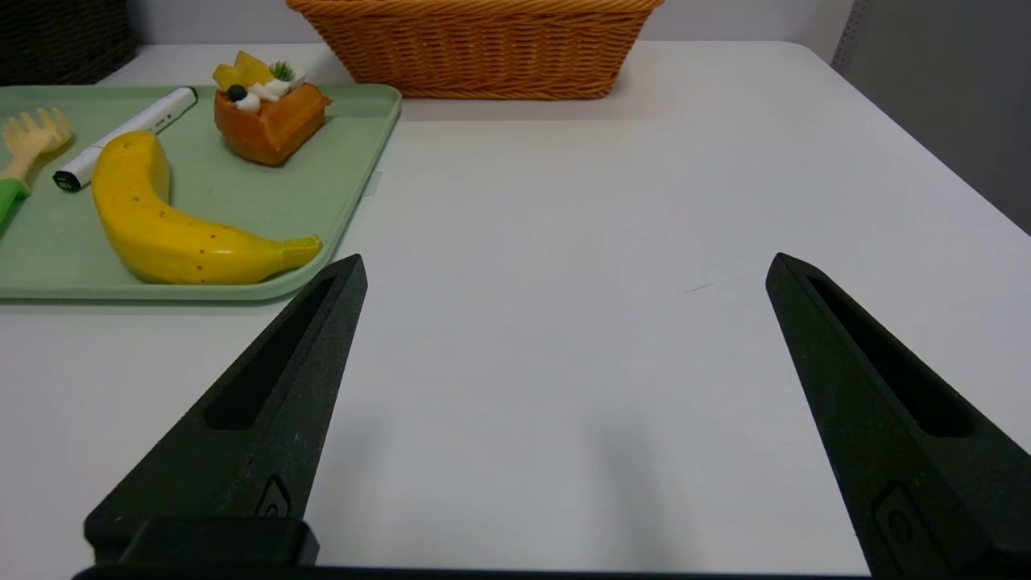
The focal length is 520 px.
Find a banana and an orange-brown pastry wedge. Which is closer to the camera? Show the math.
Banana: pixel (177, 248), depth ~ 25.0 cm
Orange-brown pastry wedge: pixel (267, 134), depth ~ 35.0 cm
Depths: 25.0 < 35.0
Answer: banana
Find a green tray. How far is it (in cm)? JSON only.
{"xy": [291, 200], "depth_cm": 33.7}
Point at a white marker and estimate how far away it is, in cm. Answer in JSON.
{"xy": [73, 176], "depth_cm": 34.1}
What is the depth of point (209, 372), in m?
0.235
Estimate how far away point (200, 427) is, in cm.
7.1
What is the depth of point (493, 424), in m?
0.214
